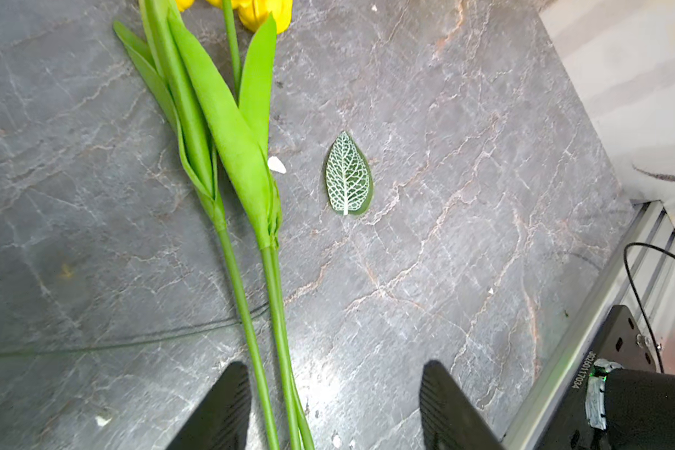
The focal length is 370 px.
* **length estimate for the veined leaf located at (349, 179):** 0.053 m
* **direct distance the veined leaf located at (349, 179)–the stem located at (228, 9):** 0.118 m
* **the stem located at (228, 9) depth estimate:** 0.194 m
* **the veined leaf located at (349, 179) range from camera:** 0.244 m
